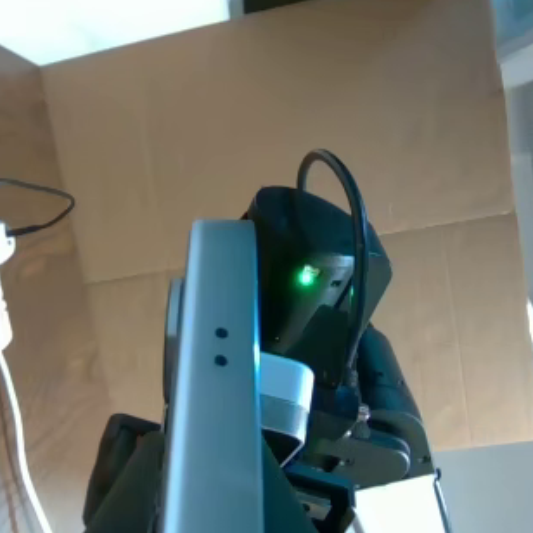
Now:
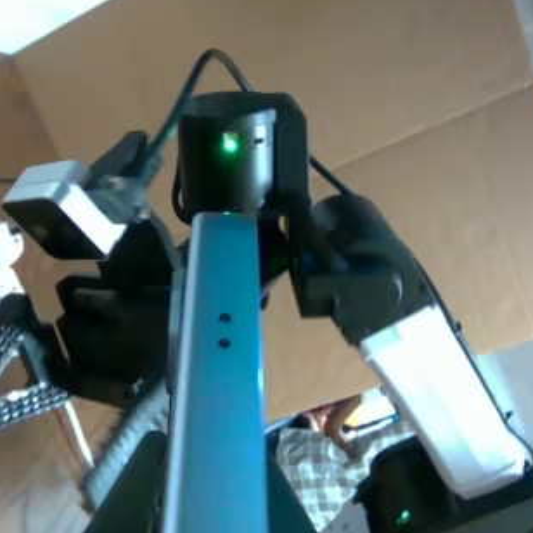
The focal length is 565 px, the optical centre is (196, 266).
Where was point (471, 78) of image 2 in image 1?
[457, 195]
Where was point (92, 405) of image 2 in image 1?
[37, 420]
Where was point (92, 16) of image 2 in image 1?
[126, 51]
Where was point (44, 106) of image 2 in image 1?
[58, 121]
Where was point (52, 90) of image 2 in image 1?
[71, 109]
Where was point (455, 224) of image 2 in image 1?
[417, 323]
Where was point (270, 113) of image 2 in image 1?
moved
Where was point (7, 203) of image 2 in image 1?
moved
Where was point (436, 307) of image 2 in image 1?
moved
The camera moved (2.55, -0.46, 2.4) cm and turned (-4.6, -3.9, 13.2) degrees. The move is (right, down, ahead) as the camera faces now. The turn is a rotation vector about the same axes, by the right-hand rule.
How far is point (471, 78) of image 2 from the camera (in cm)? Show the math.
In image 1: (457, 195)
Lens distortion: small
Without the rotation = (457, 195) rotated by (4.6, 3.9, -13.2) degrees = (480, 80)
Parallax in x = 480 − 471 = 9 px, too small to triangulate
Depth ≈ 88.8 cm
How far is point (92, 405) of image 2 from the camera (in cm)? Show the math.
In image 1: (37, 420)
Lens distortion: small
Without the rotation = (37, 420) rotated by (4.6, 3.9, -13.2) degrees = (113, 397)
Parallax in x = 113 − 92 = 21 px
Pixels from centre = 113 − 196 = -83 px
Depth = (focal length × move right − pixels from centre × move ahead) ÷ parallax = (565 × 2.55 − (-83) × 2.4) ÷ 21 = (1440.75 − (-199.2)) ÷ 21 = 1639.95 ÷ 21 = 78.1 cm
